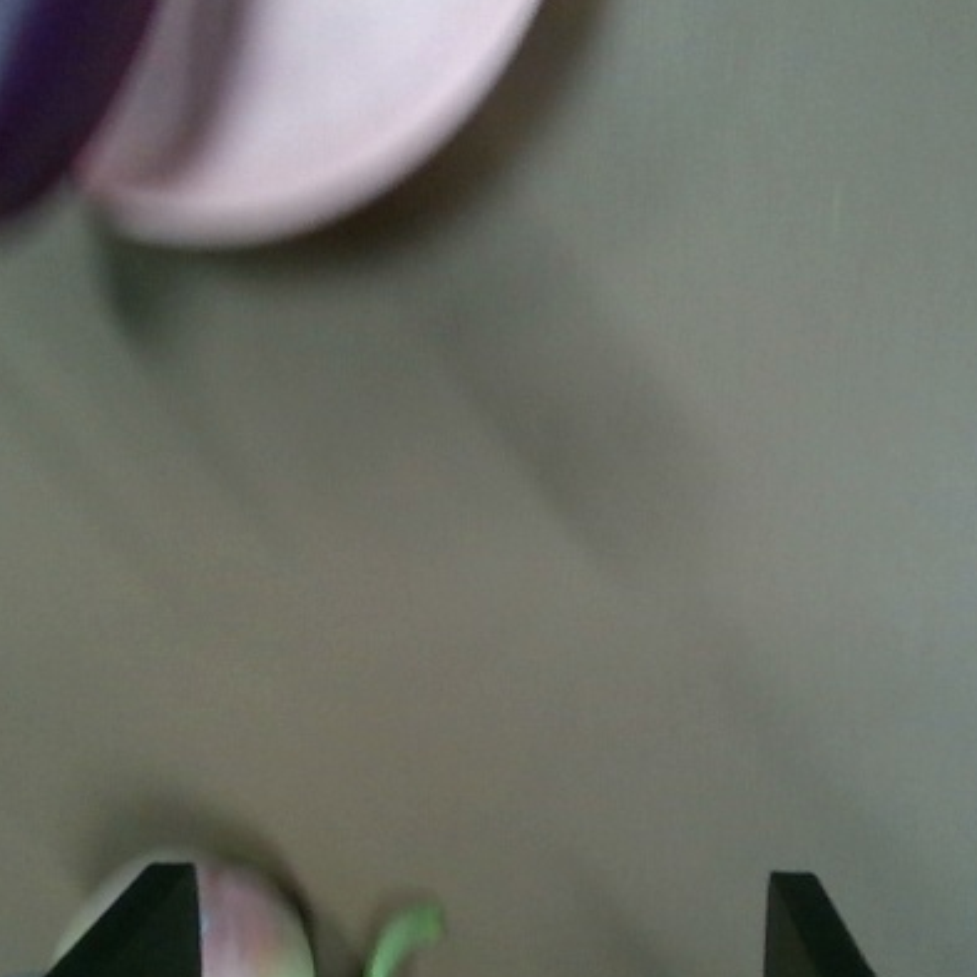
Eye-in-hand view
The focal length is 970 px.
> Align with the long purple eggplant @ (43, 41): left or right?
Left for the long purple eggplant @ (43, 41).
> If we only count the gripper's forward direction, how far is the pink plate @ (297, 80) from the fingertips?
Roughly 0.107 m ahead of the tips.
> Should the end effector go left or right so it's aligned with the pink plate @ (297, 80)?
It's left for the pink plate @ (297, 80).
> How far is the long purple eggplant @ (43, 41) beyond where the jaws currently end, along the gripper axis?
Looks like 0.075 m.
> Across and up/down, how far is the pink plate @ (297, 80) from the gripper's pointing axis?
It's 0.056 m left and 0.182 m up.
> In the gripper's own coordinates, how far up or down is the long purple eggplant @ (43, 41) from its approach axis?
You'd move 0.179 m up.
